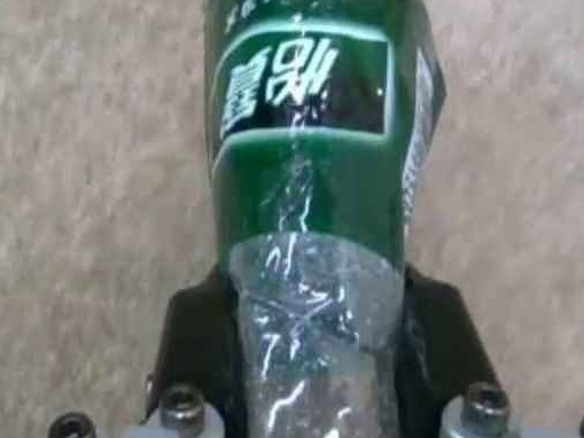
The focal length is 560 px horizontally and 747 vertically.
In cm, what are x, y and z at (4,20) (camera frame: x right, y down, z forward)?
(-9.4, -4.9, 18.0)

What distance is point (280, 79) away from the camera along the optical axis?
0.109m

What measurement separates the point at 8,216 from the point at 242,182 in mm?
82

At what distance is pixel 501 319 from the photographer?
0.167 meters

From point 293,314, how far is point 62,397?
0.070 metres

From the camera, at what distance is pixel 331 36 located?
11.0cm

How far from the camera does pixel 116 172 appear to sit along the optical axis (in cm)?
16.4

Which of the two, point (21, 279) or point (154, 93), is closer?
point (21, 279)

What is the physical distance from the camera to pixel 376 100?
11.0 cm

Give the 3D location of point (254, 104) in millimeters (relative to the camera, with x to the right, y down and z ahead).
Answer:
(-8, -16, 110)

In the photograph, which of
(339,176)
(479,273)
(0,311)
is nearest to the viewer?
(339,176)

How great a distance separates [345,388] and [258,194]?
0.104 ft

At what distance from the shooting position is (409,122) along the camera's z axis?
116mm

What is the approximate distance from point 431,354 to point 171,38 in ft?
0.417

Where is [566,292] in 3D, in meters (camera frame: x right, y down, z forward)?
(0.082, 0.017, 0.174)

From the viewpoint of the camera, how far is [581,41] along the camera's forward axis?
220mm

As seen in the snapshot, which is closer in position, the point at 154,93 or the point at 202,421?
the point at 202,421

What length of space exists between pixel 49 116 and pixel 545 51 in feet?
0.568

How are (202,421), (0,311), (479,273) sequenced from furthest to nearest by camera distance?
(479,273), (0,311), (202,421)

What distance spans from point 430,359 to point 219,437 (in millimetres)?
39

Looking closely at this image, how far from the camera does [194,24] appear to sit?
192 mm

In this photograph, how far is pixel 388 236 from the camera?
109 millimetres

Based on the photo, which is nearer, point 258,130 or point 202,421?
point 202,421
